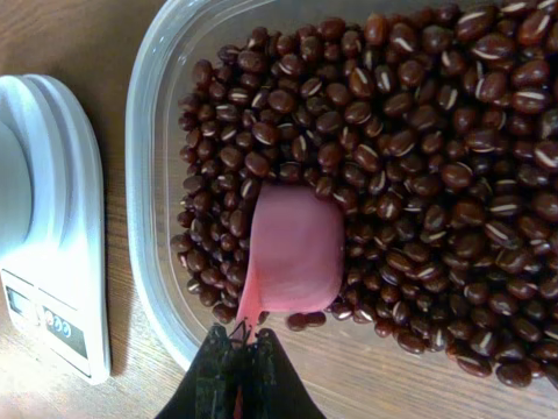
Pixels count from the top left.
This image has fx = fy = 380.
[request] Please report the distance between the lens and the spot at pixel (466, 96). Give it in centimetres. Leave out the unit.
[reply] 9.5
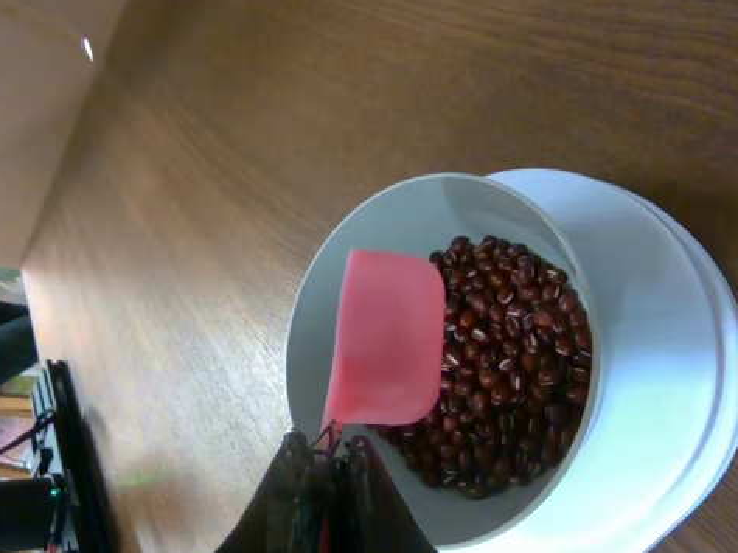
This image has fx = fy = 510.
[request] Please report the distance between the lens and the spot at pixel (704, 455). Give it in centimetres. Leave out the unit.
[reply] 16.0
